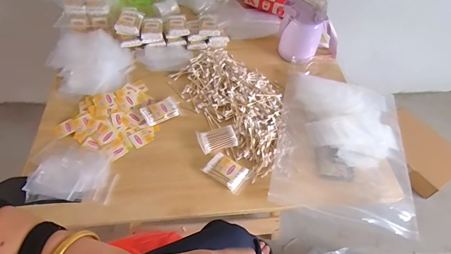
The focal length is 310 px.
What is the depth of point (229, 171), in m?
0.624
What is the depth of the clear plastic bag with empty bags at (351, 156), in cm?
69.4
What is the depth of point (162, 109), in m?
0.699
